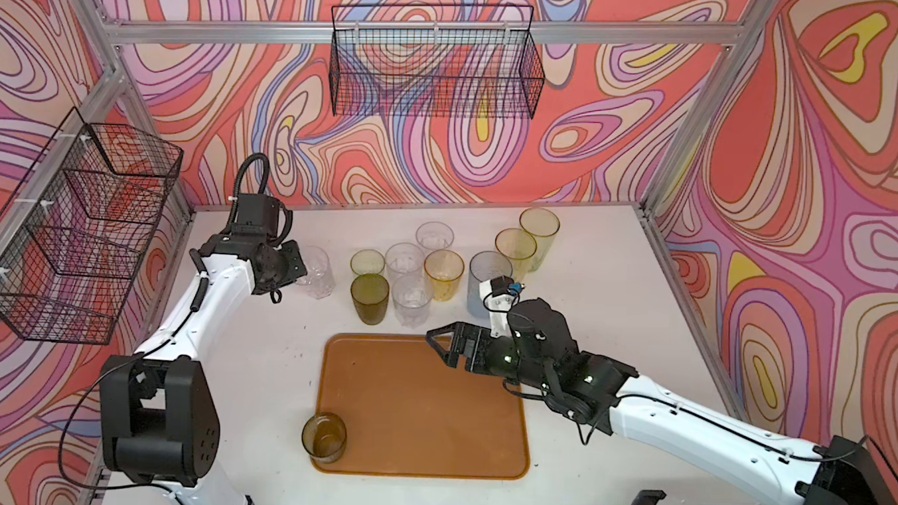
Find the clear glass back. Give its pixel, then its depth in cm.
(432, 235), 112.5 cm
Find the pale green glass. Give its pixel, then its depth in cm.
(363, 262), 103.8 cm
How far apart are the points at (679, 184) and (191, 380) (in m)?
1.15
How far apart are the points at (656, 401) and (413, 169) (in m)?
0.80
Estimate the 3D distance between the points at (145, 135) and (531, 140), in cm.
80.6
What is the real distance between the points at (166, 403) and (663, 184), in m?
1.19
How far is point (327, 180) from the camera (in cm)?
121.1
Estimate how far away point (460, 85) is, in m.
1.03
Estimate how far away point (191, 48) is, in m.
0.95
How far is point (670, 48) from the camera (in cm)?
96.8
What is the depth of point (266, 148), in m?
1.14
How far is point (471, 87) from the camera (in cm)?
103.0
